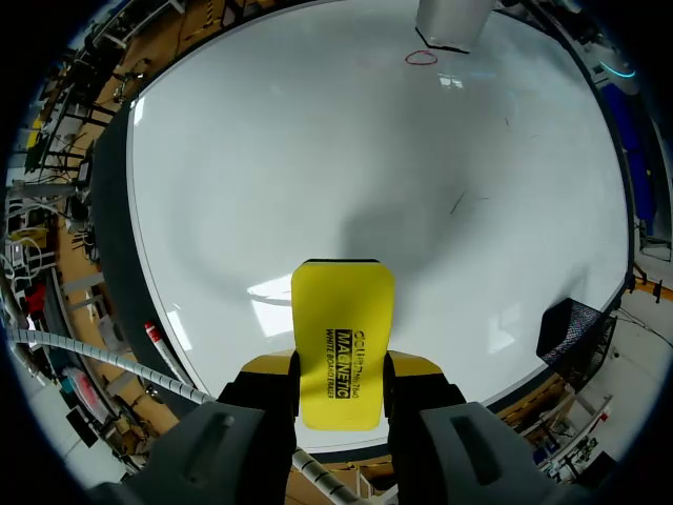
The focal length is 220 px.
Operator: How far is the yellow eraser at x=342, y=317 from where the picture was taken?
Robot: 3.7 in
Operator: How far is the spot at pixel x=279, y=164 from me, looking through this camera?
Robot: 6.8 in
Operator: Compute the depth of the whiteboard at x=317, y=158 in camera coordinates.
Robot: 6.7 in
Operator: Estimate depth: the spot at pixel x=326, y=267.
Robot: 3.7 in
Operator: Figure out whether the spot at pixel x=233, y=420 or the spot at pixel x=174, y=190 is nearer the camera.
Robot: the spot at pixel x=233, y=420
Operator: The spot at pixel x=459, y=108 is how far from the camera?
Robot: 6.2 in
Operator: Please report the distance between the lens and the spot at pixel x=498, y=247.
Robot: 7.0 in
